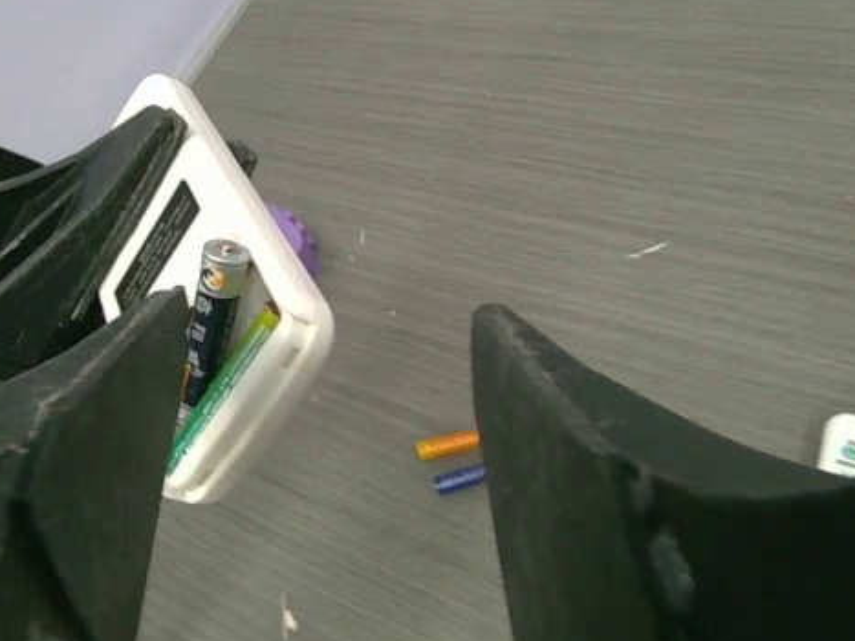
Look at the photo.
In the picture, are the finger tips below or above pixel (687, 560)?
The finger tips appear above pixel (687, 560) in the picture.
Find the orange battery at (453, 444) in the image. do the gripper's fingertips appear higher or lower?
In the image, the gripper's fingertips appear higher than the orange battery at (453, 444).
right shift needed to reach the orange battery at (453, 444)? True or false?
True.
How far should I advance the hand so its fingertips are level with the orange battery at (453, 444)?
104 millimeters ahead.
